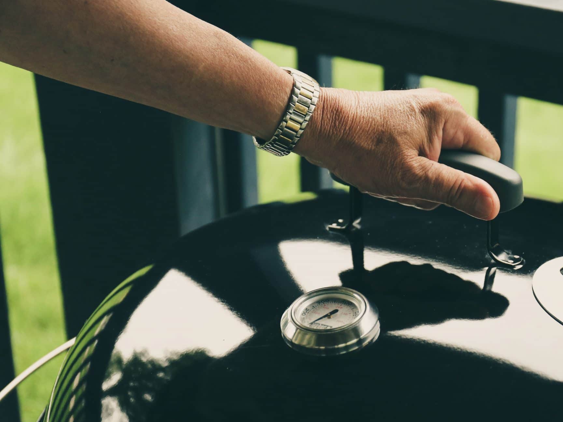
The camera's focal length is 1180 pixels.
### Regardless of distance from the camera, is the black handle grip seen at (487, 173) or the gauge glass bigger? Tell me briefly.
Probably the black handle grip.

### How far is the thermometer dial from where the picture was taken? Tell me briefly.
About 85.2 cm.

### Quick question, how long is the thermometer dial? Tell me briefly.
About 7.1 cm, I think.

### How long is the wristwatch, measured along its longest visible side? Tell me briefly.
It measures roughly 6.9 cm.

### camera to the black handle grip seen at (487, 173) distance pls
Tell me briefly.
The camera is 91.1 cm from the black handle grip seen at (487, 173).

